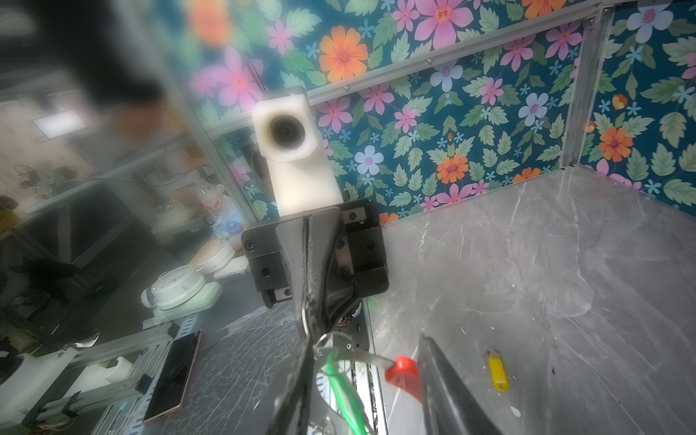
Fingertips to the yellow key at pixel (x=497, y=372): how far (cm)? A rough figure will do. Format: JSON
{"estimate_cm": 41}

